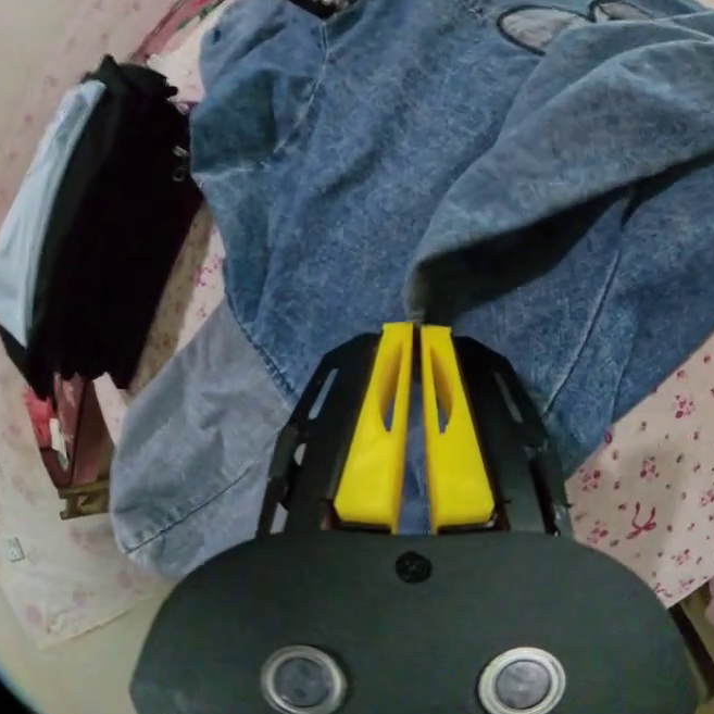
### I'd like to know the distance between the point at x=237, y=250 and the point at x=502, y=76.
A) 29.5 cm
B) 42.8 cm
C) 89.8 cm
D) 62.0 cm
A) 29.5 cm

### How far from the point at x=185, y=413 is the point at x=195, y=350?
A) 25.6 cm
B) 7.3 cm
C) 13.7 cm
B) 7.3 cm

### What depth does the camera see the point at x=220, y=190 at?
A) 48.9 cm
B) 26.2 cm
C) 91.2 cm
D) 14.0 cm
B) 26.2 cm

